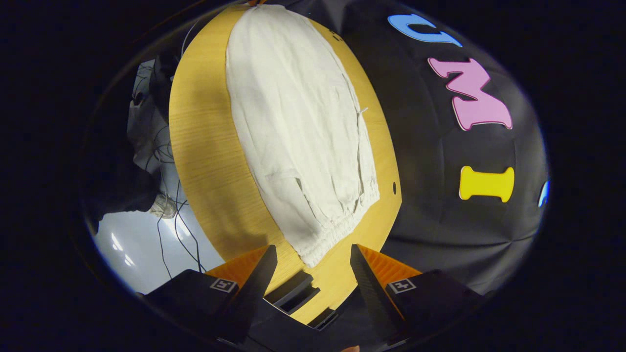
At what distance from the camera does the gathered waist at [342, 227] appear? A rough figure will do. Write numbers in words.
twenty-three centimetres
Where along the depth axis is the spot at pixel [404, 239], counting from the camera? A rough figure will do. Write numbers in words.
seventy-five centimetres
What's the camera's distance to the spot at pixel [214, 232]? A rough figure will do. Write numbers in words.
ten centimetres
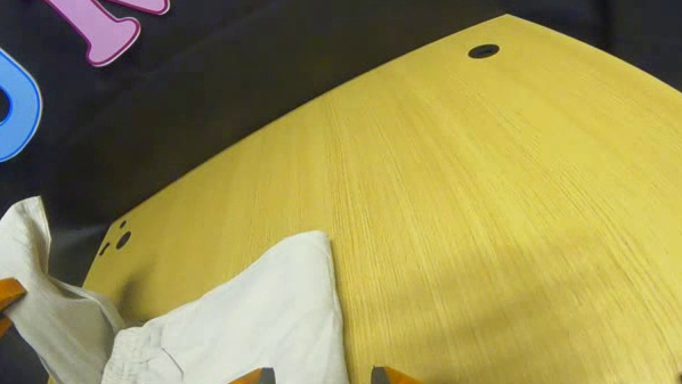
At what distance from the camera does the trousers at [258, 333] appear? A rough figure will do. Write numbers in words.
thirty-one centimetres
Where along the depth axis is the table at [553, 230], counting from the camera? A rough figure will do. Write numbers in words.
twenty-seven centimetres
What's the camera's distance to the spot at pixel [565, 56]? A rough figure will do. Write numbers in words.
forty-five centimetres
